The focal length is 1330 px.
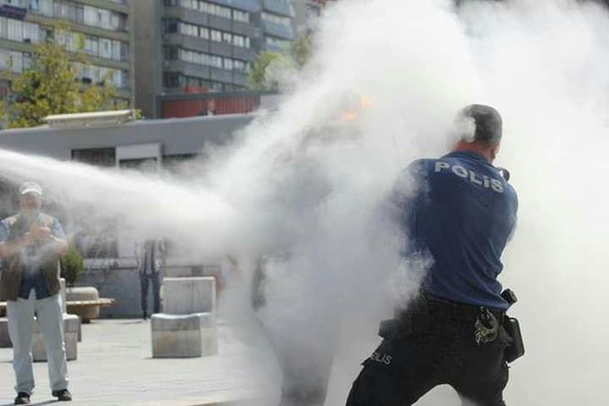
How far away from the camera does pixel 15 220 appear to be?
1038cm

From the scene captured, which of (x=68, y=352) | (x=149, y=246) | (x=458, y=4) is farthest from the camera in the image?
(x=149, y=246)

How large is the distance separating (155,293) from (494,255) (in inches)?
708

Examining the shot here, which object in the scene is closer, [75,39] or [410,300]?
[410,300]

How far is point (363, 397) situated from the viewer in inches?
218

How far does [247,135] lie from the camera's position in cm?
803

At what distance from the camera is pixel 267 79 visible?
8734mm

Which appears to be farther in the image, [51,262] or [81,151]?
[81,151]

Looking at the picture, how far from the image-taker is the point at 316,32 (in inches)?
314

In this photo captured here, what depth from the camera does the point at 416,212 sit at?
232 inches

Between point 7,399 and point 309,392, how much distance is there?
4486 mm

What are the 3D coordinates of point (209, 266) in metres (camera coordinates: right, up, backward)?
(-0.61, -0.41, -8.45)

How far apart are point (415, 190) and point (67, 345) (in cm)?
875

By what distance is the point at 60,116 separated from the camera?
26109 mm

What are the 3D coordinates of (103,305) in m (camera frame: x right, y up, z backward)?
(-3.40, -1.73, -22.39)

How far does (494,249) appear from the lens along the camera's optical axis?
231 inches

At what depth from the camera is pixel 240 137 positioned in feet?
27.2

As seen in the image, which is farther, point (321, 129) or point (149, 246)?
point (149, 246)

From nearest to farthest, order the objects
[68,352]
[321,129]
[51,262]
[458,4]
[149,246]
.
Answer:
[321,129], [458,4], [51,262], [68,352], [149,246]

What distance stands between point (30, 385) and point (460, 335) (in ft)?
17.5

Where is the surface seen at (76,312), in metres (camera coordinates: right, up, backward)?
(-3.72, -1.78, -21.64)

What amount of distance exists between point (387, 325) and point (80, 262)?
1873cm

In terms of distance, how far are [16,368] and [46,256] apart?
89 centimetres
